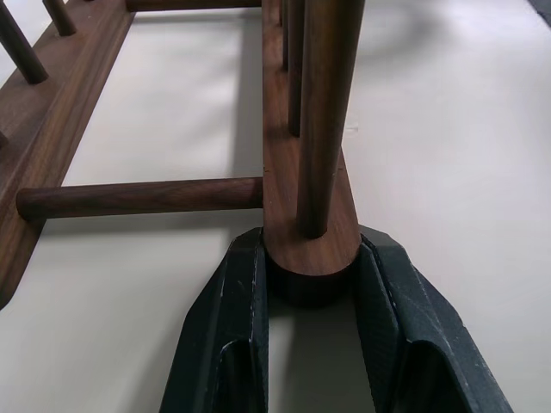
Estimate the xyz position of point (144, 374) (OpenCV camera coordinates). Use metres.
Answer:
(-0.032, 0.041, 0.083)

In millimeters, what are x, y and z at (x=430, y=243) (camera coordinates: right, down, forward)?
(47, 11, 104)

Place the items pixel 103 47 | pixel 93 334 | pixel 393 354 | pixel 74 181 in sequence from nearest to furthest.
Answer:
pixel 393 354 < pixel 93 334 < pixel 74 181 < pixel 103 47

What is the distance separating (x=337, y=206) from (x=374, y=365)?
1.51 inches

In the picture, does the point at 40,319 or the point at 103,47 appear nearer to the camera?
the point at 40,319

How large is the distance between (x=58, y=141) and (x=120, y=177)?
0.026m

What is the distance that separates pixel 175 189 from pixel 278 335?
0.050 meters

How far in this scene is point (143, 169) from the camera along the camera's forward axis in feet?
0.414

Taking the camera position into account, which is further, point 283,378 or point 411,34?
point 411,34

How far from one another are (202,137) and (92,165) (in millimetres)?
43

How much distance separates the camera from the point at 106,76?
0.536 feet

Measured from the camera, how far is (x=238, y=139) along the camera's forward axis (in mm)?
134

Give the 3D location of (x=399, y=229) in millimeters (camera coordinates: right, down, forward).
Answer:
(39, 7, 107)

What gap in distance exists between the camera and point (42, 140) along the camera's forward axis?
115mm

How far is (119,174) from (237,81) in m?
0.069

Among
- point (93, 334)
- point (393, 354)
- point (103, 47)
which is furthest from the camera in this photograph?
point (103, 47)

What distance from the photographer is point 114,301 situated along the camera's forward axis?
95 mm

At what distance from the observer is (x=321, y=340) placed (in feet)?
0.288

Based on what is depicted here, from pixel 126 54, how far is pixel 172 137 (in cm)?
7.7

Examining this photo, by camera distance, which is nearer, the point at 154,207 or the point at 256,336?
the point at 256,336

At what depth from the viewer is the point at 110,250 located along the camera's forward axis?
10.4cm

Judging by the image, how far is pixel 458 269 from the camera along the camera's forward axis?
3.88 inches

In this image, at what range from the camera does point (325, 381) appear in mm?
81
